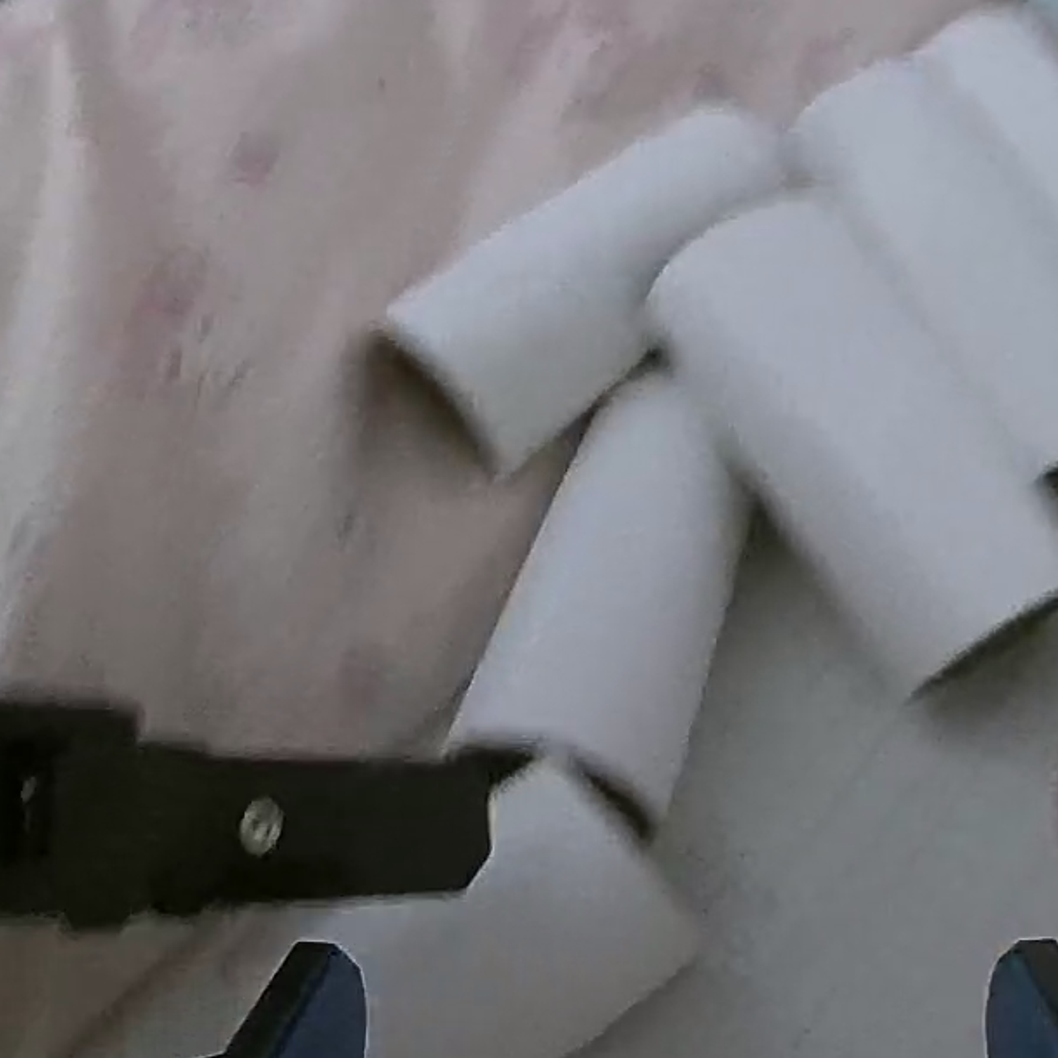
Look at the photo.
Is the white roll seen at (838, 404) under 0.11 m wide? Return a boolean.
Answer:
true
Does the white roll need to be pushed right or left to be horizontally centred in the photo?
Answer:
left
